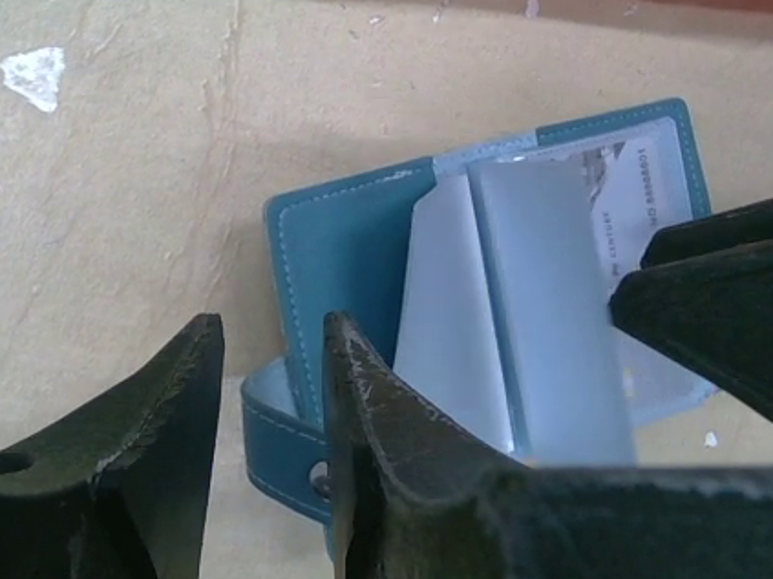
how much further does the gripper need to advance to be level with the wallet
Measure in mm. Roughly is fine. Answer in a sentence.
It's 36 mm.
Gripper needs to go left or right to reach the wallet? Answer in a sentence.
I'd say right.
